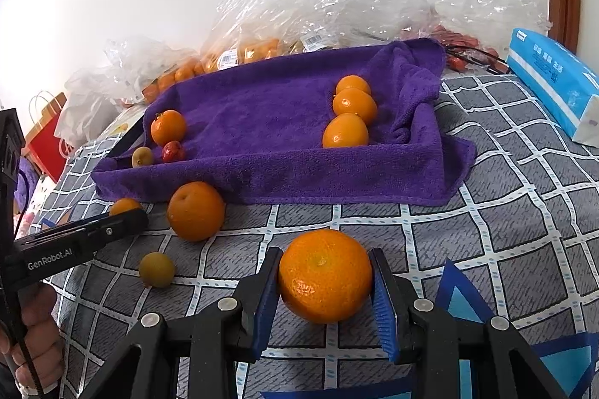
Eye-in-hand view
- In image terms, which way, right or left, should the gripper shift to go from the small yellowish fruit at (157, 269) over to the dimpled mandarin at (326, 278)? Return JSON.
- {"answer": "right"}
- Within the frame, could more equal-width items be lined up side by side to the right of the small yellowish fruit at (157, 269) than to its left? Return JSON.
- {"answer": "yes"}
